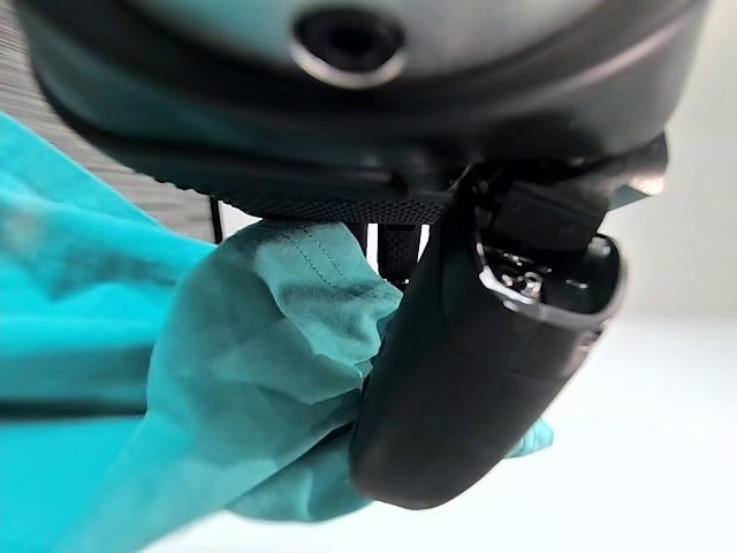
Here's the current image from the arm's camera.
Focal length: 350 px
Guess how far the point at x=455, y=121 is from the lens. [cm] 4.8 cm
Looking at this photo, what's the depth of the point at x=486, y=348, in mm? 64 mm
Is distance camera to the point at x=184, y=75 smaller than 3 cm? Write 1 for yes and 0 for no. 0
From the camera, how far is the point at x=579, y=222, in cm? 6.2 cm
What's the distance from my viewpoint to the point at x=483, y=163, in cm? 6.3 cm
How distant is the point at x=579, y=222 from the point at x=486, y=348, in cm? 2.8 cm
